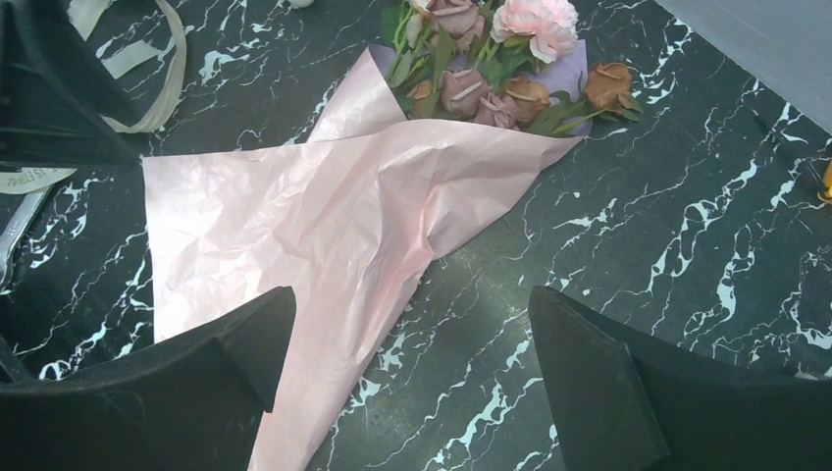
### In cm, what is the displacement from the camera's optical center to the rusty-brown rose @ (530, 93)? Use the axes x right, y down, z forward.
(10.1, -13.0, 37.7)

